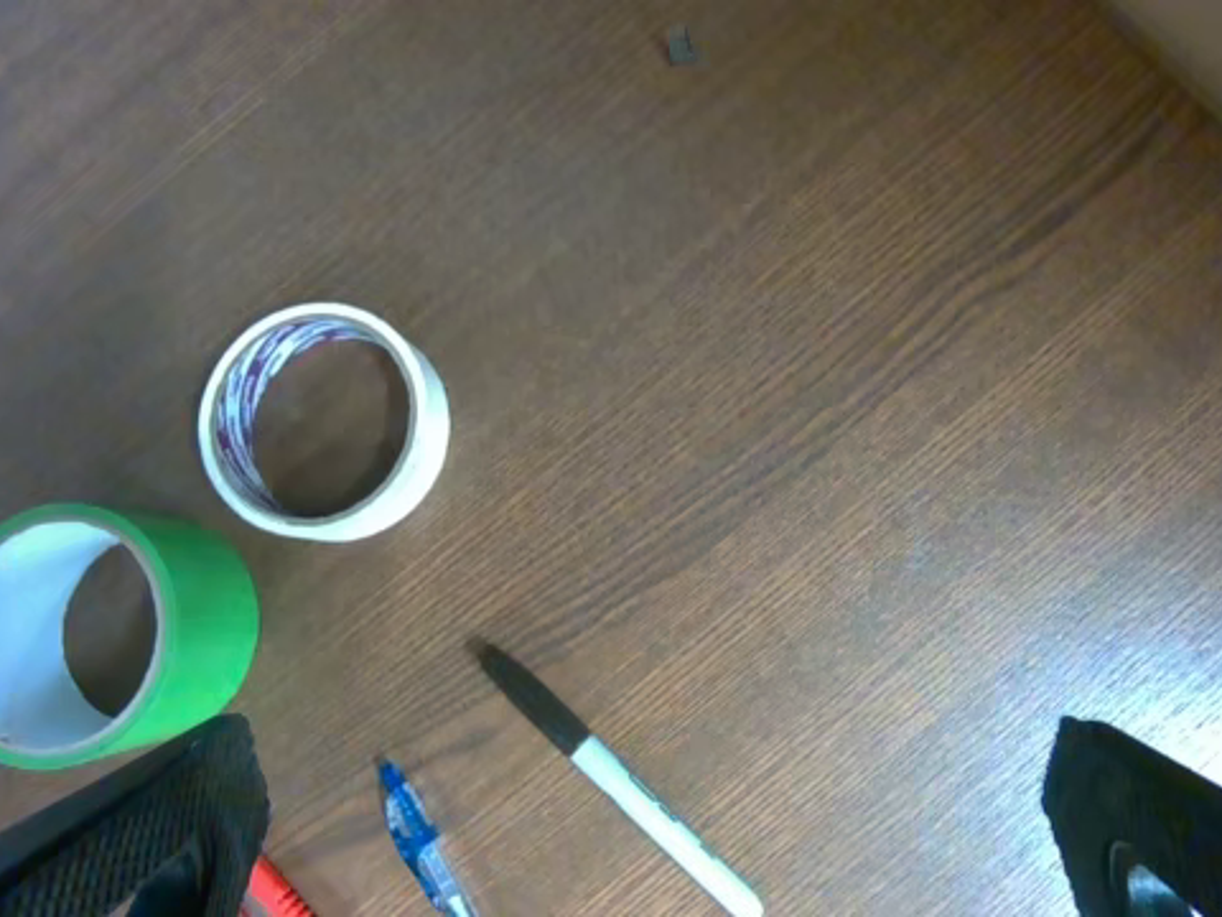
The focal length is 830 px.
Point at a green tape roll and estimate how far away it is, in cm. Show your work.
Location: (21, 714)
Endpoints: (94, 508), (94, 757)
Size in the image = 757 - 508 = 249 px
True size ≈ 8.3 cm
Depth = focal length × true size / size in the image = 830 × 8.3 / 249 = 27.7 cm
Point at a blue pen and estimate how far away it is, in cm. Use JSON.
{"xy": [411, 831], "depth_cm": 30.0}
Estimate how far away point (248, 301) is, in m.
0.347
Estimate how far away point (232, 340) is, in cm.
34.4
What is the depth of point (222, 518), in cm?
33.2
